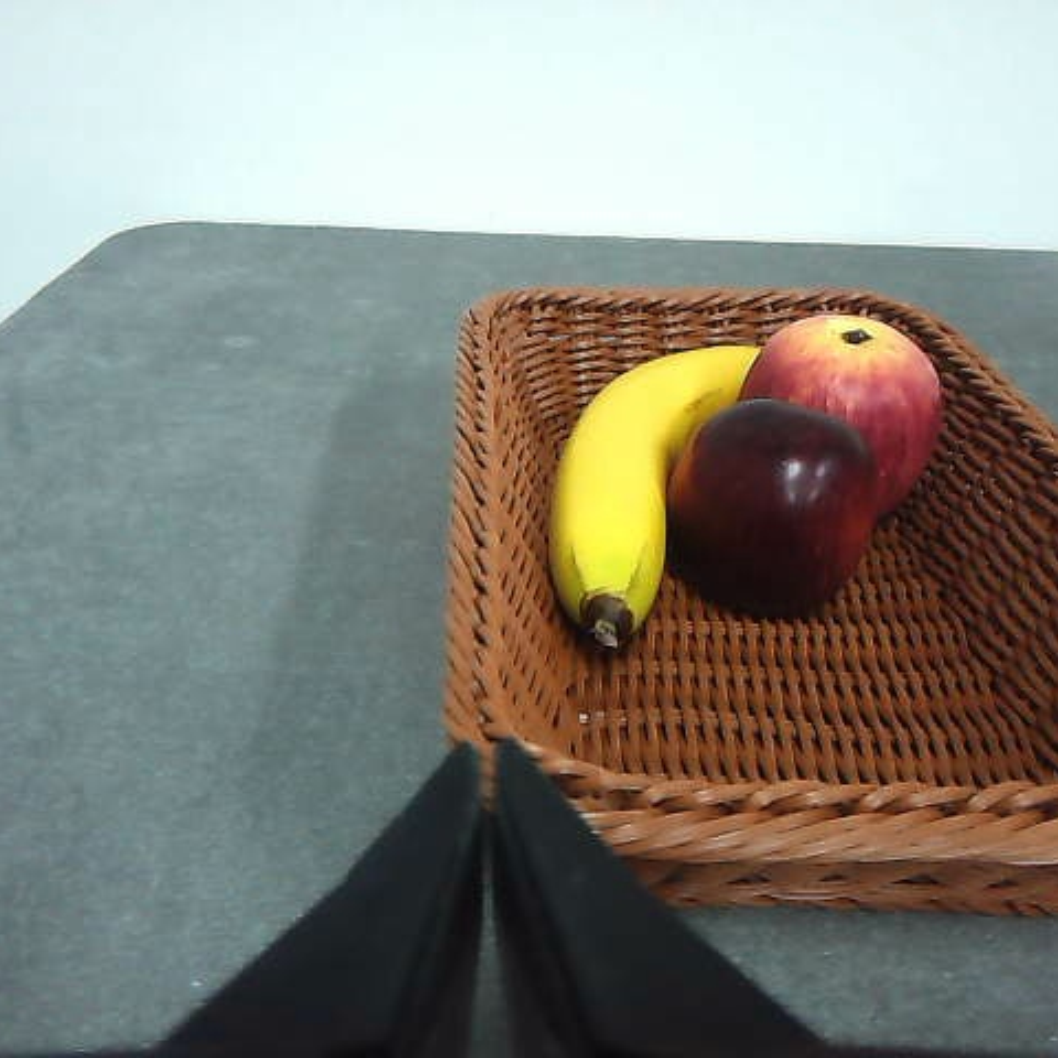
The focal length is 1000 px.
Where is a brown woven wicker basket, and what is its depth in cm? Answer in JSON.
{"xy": [803, 682], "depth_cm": 30.0}
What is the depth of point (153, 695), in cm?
30.3
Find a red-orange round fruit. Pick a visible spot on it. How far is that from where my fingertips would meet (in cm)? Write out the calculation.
Where the fingertips would meet: at (495, 769), depth ≈ 12.3 cm
Red-orange round fruit: at (854, 393), depth ≈ 33.2 cm
Forward = object depth - fingertip depth = 33.2 - 12.3 = 20.9 cm
Right of the fingertips ≈ 12.0 cm
Down from the fingertips ≈ -7.5 cm
Distance = sqrt(forward^2 + right^2 + down^2) = sqrt(20.9^2 + 12.0^2 + (-7.5)^2) = 25.2 cm
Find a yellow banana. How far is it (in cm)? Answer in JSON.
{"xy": [633, 481], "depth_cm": 31.8}
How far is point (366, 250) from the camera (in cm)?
67.7
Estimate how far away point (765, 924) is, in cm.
24.0
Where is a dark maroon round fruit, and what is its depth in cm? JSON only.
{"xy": [772, 503], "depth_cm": 29.8}
